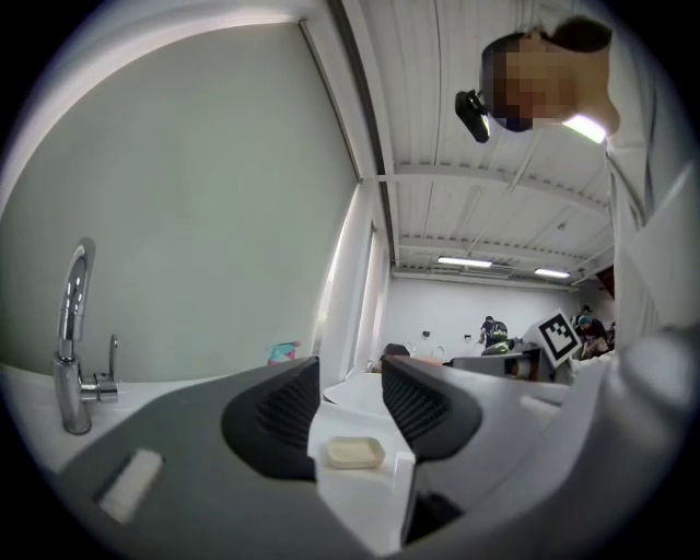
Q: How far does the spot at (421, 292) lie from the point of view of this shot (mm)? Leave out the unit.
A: 4171
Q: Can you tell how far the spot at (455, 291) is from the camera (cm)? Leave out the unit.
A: 393.2
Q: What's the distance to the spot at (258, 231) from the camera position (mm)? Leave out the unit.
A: 583
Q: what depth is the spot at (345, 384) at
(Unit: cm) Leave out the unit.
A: 111.9
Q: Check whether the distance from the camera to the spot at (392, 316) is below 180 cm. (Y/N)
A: N
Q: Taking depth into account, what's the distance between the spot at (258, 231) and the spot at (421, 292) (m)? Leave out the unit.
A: 4.269
